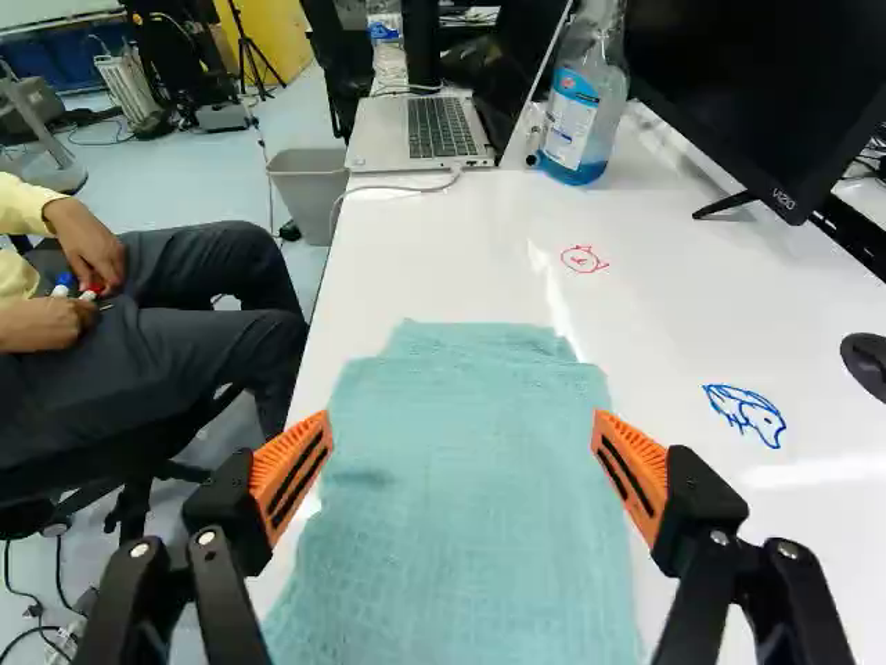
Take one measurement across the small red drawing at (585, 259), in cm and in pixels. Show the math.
Physical size ≈ 4.1 cm
Edge pixels: (561, 259), (598, 259)
Size in pixels = 598 − 561 = 37 px
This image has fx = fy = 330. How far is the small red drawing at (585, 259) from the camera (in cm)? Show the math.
Distance = focal length × physical size ÷ size in pixels = 330 × 4.1 ÷ 37 = 36.6 cm
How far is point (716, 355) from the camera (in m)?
0.280
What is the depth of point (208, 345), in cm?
49.7
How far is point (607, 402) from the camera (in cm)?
24.4
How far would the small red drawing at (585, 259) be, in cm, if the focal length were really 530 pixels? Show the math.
Distance = focal length × physical size ÷ size in pixels = 530 × 4.1 ÷ 37 = 58.7 cm
